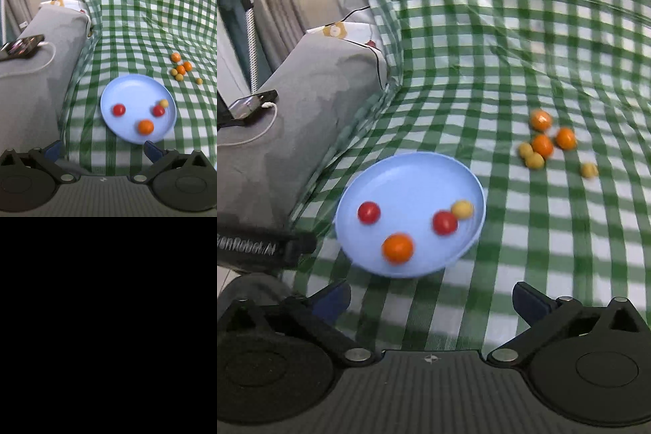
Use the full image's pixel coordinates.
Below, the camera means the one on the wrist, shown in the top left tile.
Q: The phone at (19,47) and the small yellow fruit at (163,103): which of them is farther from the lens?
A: the small yellow fruit
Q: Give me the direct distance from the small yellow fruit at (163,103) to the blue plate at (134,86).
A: around 9.4 cm
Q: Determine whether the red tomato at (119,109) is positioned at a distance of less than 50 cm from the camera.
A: yes
